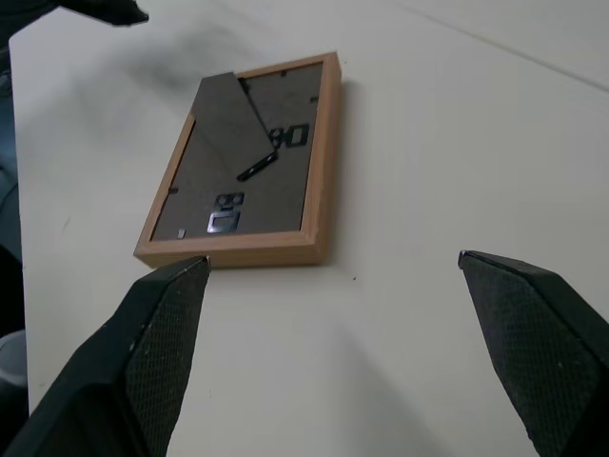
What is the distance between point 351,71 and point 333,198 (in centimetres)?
11.3

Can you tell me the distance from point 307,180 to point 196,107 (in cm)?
12.1

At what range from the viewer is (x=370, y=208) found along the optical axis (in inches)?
7.97

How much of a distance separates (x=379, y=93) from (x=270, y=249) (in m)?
0.136

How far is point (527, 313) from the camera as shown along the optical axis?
7.3cm

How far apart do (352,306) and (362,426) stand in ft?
0.166

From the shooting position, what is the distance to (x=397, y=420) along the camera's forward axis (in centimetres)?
13.8

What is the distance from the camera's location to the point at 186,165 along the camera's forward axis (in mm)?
240

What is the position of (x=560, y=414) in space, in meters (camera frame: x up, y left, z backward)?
(-0.032, -0.045, -0.063)

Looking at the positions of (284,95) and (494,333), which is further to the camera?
(284,95)

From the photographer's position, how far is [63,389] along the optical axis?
54 mm

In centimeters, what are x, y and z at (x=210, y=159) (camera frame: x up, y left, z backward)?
(4.3, 5.5, -23.4)

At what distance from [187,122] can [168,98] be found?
0.290 ft

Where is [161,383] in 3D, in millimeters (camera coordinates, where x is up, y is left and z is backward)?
(-28, 25, -68)

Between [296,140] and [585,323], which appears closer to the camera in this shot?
[585,323]

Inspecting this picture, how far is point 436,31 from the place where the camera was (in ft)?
0.878

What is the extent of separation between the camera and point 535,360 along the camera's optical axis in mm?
70

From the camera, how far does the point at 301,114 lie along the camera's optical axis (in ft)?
0.749

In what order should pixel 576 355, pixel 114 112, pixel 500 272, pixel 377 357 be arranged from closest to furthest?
pixel 576 355
pixel 500 272
pixel 377 357
pixel 114 112

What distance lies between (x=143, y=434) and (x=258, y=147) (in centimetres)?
18.2

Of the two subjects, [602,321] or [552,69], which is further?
[552,69]

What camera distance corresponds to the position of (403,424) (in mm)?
136

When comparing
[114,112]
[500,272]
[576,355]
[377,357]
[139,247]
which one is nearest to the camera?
[576,355]
